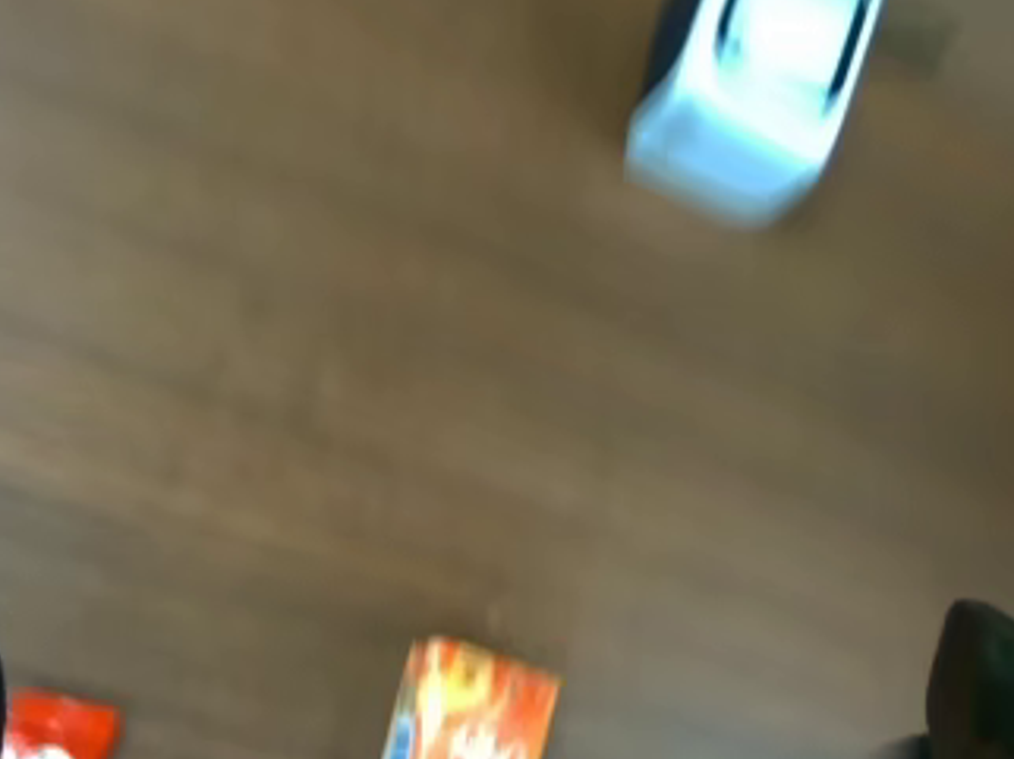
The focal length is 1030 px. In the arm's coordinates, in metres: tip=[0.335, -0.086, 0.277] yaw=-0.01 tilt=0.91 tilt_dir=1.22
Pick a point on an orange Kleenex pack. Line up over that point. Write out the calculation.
Orange Kleenex pack: at (477, 700)
Spot straight below the gripper: (120, 689)
Error right in the picture ≈ 0.119 m
Error up in the picture ≈ -0.002 m
Picture right, in the arm's axes = (cos(yaw), sin(yaw)) = (cos(-0.01), sin(-0.01)) = (1.000, -0.010)
Picture up, in the arm's axes = (-sin(yaw), cos(yaw)) = (0.010, 1.000)
Move = error right × picture right + error up × picture up = 0.119 × (1.000, -0.010) + (-0.002) × (0.010, 1.000) = (0.119, -0.003) m
Goal = tip + move = (0.335, -0.086) + (0.119, -0.003) = (0.454, -0.089) m
Length of the move = √(0.119² + (-0.003)²) = 0.119 m
Lined up before the move (within 0.02 m)? 0.119 ≥ 0.02, so no
